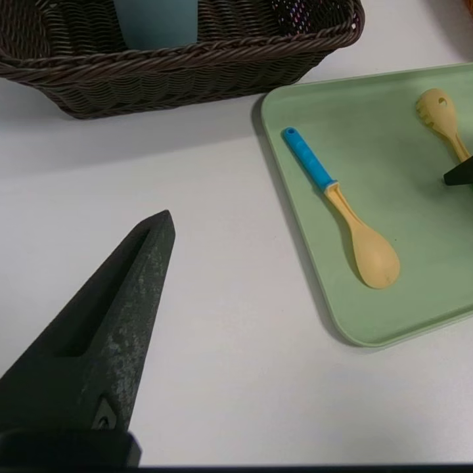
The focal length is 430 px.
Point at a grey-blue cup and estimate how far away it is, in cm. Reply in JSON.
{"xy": [158, 22], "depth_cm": 34.4}
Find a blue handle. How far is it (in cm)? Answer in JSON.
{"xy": [307, 158], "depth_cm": 40.3}
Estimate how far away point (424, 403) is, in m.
0.35
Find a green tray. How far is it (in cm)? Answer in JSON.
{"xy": [380, 152], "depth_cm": 43.5}
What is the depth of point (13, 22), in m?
0.34
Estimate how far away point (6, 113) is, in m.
0.37
